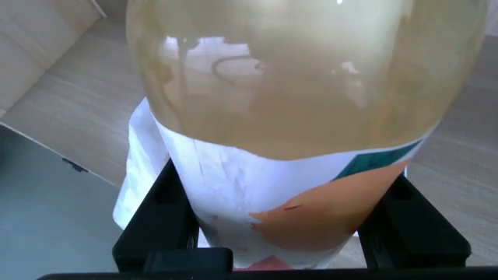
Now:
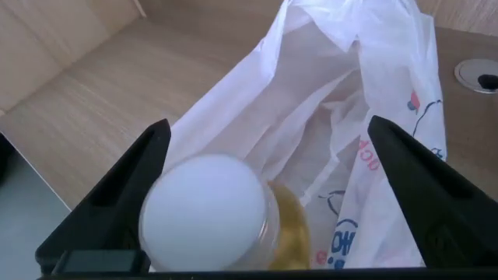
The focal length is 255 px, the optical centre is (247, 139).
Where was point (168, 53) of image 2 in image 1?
[132, 48]
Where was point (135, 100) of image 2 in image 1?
[114, 89]
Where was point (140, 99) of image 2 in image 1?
[117, 87]
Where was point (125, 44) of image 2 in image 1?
[94, 44]
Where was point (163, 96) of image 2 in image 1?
[135, 83]
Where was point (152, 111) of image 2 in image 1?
[129, 96]
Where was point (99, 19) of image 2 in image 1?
[67, 24]
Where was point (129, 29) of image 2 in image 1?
[93, 29]
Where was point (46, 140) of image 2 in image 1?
[51, 127]
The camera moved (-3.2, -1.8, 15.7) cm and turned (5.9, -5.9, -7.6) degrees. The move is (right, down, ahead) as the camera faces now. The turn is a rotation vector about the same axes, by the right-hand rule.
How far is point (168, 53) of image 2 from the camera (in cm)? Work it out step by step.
In image 1: (132, 48)
Lens distortion: small
With the camera's turn undone = (132, 48) rotated by (-5.9, 5.9, 7.6) degrees = (176, 68)
Shift in y = 68 − 53 = 15 px
Pixels from centre = 68 − 139 = -71 px
Depth = (focal length × move down − pixels from centre × move ahead) ÷ shift = (255 × (-1.8) − (-71) × 15.7) ÷ 15 = (-459 − (-1114.7)) ÷ 15 = 655.7 ÷ 15 = 43.7 cm
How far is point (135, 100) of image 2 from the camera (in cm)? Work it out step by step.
In image 1: (114, 89)
Lens distortion: small
With the camera's turn undone = (114, 89) rotated by (-5.9, 5.9, 7.6) degrees = (153, 103)
Shift in x = 153 − 135 = 18 px
Pixels from centre = 153 − 247 = -94 px
Depth = (focal length × move right − pixels from centre × move ahead) ÷ shift = (255 × (-3.2) − (-94) × 15.7) ÷ 18 = (-816 − (-1475.8)) ÷ 18 = 659.8 ÷ 18 = 36.7 cm
